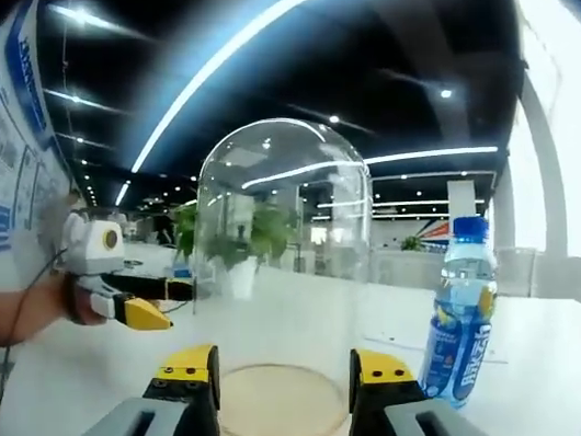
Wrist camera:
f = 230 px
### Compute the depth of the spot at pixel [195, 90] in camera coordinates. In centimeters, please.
228.2

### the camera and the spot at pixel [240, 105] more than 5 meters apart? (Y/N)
N

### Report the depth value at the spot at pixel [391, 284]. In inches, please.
39.6

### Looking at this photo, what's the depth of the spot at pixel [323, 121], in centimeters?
323.9

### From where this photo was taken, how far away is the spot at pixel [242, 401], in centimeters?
17.6

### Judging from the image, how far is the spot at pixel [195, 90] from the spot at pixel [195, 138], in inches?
59.6

